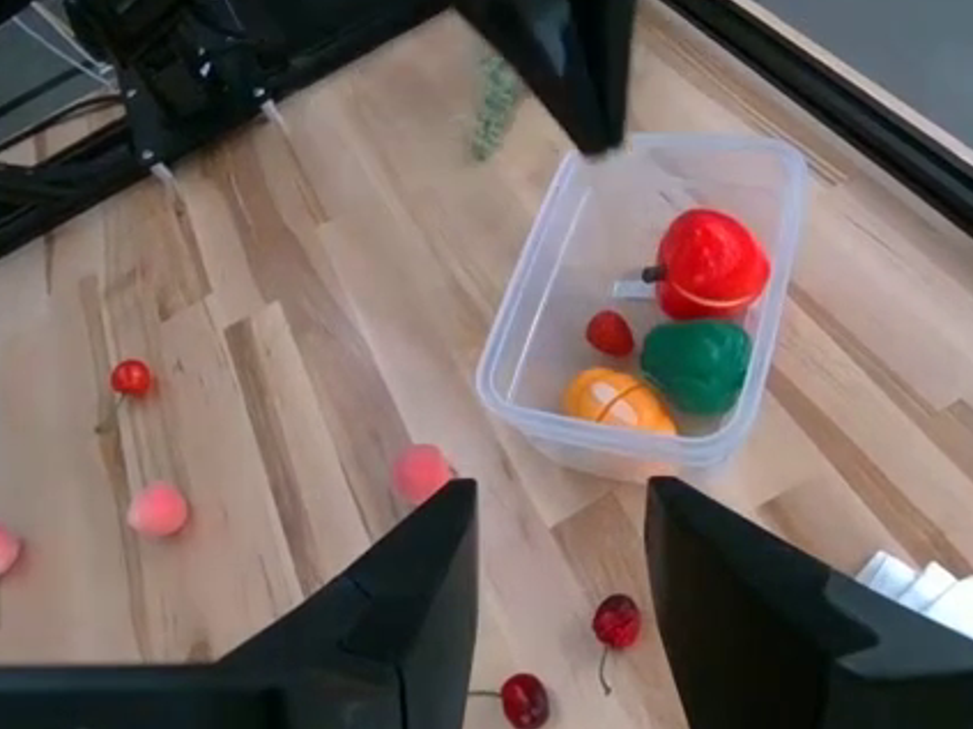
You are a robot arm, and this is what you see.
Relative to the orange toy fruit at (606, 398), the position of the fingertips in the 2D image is lower.
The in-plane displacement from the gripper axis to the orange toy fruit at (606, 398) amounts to 4.0 centimeters to the right and 8.1 centimeters down.
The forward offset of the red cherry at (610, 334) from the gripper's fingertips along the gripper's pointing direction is 29.6 centimeters.
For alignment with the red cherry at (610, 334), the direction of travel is right.
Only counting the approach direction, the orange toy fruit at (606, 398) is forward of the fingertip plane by 24.3 centimeters.
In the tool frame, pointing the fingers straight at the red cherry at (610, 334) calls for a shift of 4.9 centimeters to the right and 6.4 centimeters down.
